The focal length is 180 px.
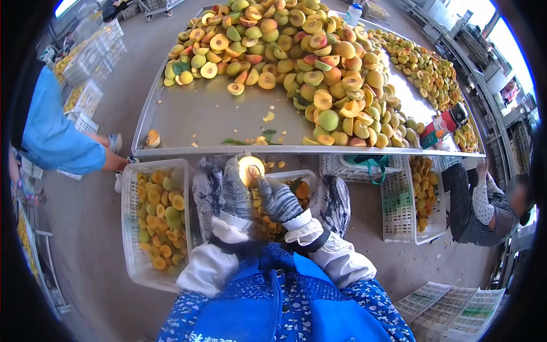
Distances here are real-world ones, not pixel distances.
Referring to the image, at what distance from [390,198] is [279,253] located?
2.698 feet

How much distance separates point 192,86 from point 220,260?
63.1 cm

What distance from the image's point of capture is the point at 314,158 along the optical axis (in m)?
0.950

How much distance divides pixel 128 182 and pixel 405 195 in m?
1.422

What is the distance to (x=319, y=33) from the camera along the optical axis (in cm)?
43.6

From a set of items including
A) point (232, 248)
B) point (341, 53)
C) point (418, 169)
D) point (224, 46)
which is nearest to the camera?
point (232, 248)

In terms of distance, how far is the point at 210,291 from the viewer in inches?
9.81

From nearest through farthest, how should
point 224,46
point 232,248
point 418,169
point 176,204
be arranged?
point 232,248
point 224,46
point 176,204
point 418,169

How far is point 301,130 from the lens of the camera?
562 mm

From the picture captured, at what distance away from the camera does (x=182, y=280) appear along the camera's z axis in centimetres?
24.6

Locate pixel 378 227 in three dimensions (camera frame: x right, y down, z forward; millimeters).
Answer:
(607, 374, 865)

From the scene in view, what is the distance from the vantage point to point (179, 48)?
1.815ft

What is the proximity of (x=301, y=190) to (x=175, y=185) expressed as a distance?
1.633 ft

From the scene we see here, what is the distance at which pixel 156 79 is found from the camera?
54.3 centimetres

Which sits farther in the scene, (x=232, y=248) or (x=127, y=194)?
(x=127, y=194)

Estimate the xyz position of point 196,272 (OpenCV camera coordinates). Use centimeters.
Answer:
(-15.2, 20.8, 26.3)

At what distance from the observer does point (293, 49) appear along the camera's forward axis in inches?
20.74

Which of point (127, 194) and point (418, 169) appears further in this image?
point (418, 169)

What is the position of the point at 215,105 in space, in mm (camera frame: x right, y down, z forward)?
(-213, -205, 561)

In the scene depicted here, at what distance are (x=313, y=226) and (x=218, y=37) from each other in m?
0.672

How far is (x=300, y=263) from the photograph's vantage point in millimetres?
275

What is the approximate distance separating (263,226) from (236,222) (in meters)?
0.341
